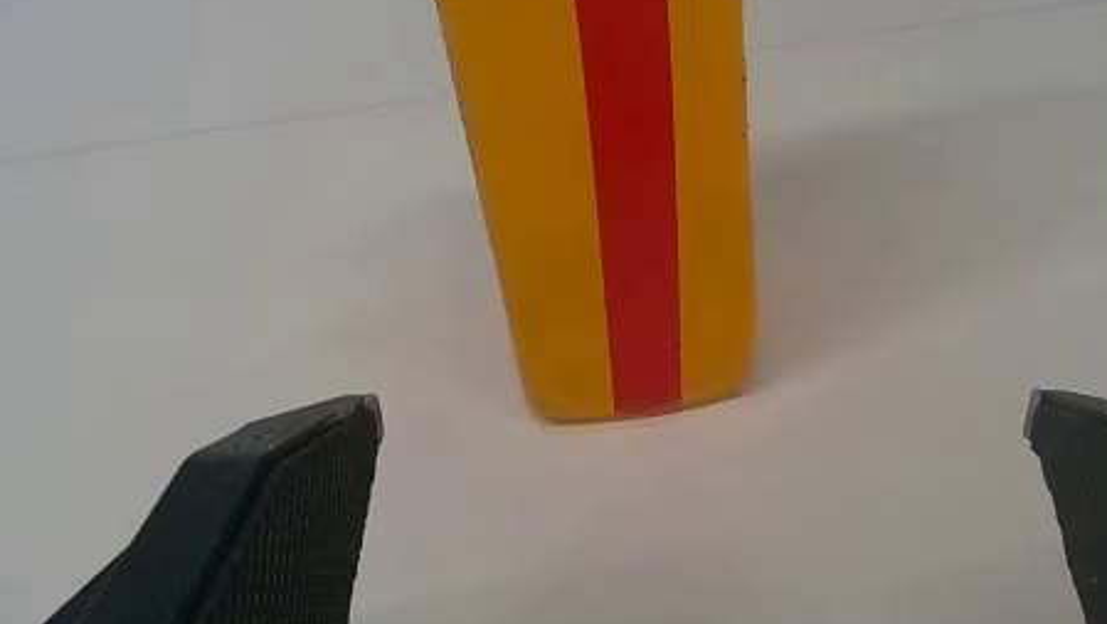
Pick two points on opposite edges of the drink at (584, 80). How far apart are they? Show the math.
Actual span: about 4.2 cm
Edge pixels: (454, 85), (745, 76)
Span in pixels = sqrt((745 - 454)^2 + (85 - 76)^2) = 291 px
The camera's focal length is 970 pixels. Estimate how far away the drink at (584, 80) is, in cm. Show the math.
Distance = focal length * actual span / span in pixels = 970 * 4.2 / 291 = 14.0 cm
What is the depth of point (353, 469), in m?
0.093
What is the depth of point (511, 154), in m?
0.143
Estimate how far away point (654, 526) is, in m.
0.141
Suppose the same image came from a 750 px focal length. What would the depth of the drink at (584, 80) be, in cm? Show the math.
Distance = focal length * actual span / span in pixels = 750 * 4.2 / 291 = 10.8 cm
